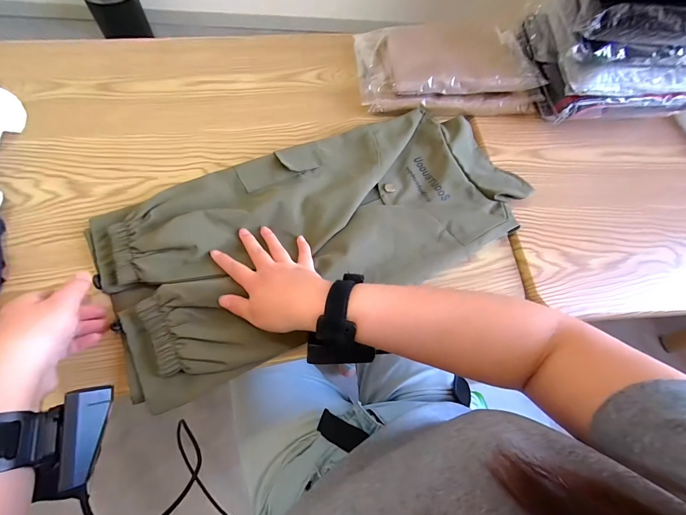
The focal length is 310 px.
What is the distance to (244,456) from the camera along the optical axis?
51.4cm

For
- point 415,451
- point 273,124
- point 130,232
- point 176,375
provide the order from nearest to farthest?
point 415,451 < point 176,375 < point 130,232 < point 273,124

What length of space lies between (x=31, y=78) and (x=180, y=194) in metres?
0.359

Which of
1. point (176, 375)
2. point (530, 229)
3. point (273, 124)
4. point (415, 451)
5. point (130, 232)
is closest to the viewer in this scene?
point (415, 451)

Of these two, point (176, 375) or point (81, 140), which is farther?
point (81, 140)

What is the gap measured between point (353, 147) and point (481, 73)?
24.3 cm

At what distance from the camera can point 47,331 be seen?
0.252 metres

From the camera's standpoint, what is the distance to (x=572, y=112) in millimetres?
494

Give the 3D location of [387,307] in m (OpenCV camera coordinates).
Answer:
(0.038, 0.043, 0.271)

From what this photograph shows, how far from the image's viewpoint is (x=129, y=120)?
48.2 centimetres

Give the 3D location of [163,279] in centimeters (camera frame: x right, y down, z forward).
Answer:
(-19.7, 2.5, 34.4)

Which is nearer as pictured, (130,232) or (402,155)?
(130,232)

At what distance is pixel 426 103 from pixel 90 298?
545mm

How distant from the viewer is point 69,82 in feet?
1.643

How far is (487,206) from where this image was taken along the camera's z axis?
447 millimetres

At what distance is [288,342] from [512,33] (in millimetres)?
679

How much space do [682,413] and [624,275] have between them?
1.111ft

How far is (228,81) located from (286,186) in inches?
10.55

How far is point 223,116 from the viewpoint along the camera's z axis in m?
0.501

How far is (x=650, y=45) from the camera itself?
429 millimetres

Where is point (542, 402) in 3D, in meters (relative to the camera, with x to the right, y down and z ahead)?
(0.164, 0.119, 0.257)

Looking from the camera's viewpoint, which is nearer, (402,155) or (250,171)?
(250,171)

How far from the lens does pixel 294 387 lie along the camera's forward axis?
570mm
